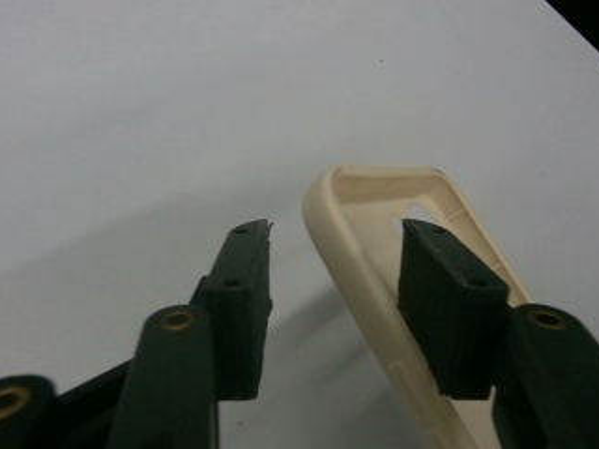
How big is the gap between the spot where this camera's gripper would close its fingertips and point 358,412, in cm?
9.2

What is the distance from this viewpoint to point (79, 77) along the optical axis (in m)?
0.201

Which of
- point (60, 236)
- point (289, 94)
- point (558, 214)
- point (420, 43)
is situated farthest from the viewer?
point (420, 43)

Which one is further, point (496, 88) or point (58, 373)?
point (496, 88)

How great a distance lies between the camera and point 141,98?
0.206 metres

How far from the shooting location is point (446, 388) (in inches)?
3.07

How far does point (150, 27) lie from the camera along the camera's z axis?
22.7cm

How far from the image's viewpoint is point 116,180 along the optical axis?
0.603 ft

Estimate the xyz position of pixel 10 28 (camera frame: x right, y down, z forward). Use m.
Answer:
(-0.144, -0.097, 0.202)

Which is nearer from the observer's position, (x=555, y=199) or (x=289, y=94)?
(x=289, y=94)

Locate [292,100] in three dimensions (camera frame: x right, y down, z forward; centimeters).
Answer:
(-0.4, -7.2, 23.4)

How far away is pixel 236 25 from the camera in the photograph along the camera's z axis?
247 millimetres

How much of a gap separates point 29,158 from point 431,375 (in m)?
0.182

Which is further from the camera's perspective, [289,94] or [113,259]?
[289,94]

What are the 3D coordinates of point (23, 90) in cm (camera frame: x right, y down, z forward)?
(-12.9, -6.3, 19.0)

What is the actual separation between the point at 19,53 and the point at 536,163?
30.7 cm

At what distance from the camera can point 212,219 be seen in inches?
7.44

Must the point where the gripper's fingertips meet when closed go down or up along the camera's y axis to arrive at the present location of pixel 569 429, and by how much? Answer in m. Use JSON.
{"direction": "down", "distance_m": 0.017}

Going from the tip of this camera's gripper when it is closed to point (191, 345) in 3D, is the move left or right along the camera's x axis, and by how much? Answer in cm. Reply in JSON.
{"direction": "left", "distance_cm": 2.8}

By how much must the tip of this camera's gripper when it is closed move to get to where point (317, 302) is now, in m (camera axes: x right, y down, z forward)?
(-0.002, 0.028, 0.073)

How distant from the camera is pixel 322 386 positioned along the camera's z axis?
17.0cm

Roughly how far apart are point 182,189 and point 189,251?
3.1 cm

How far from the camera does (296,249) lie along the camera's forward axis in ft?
0.639

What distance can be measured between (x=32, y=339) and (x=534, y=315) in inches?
6.33

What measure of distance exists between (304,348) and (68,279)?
100mm

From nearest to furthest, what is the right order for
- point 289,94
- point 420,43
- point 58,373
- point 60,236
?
point 58,373, point 60,236, point 289,94, point 420,43

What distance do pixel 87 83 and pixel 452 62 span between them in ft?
0.778
